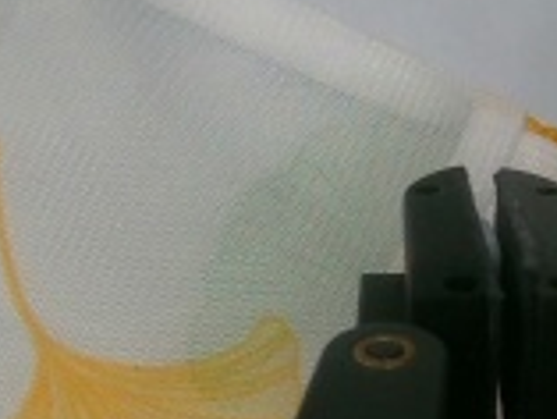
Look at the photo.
cloth (x, y) = [33, 186]
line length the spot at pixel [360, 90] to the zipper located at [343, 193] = no zipper in this image
